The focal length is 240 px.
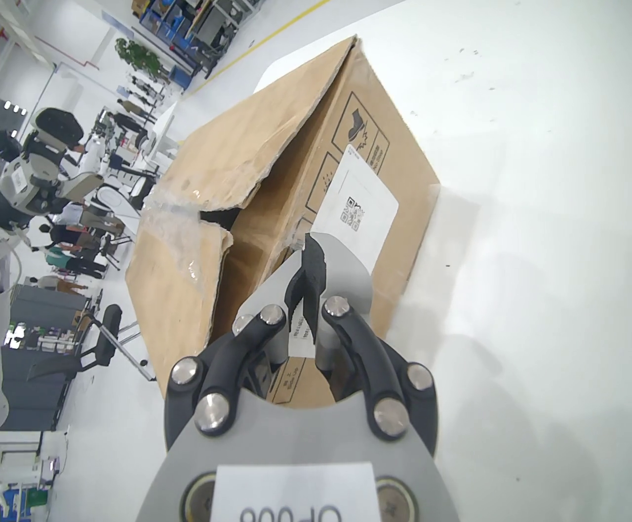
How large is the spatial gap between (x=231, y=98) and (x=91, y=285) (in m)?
4.23

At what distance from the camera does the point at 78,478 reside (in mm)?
2419

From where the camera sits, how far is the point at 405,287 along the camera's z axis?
0.23m

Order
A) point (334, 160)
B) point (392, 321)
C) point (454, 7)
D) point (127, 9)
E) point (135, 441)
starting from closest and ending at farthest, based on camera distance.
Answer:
point (334, 160)
point (392, 321)
point (454, 7)
point (135, 441)
point (127, 9)

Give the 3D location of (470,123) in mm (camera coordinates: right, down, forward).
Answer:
(171, -135, 229)

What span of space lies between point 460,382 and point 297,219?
0.18 m

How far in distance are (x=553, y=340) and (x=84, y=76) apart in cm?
813.0

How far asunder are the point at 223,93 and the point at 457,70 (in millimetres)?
3859

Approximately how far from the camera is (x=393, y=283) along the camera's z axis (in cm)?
21.4

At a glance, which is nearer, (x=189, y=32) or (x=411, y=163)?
(x=411, y=163)

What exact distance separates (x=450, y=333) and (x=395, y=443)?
16.9 cm

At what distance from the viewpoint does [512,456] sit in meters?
0.14

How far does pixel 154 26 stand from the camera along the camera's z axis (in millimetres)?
4177

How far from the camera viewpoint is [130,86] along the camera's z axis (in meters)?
5.26

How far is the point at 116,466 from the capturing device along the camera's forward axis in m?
1.86

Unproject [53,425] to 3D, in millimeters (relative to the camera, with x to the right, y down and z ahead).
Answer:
(-4276, 2904, 3680)

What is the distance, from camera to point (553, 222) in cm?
16.4

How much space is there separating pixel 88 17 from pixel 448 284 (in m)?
7.85

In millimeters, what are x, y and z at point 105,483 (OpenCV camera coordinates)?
(-1758, 2025, 1907)

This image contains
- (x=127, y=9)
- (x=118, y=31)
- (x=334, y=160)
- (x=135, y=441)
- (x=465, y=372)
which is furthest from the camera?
(x=118, y=31)

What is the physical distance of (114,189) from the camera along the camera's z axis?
186.7cm

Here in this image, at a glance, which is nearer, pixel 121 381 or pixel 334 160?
pixel 334 160

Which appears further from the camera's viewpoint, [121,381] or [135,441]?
[121,381]
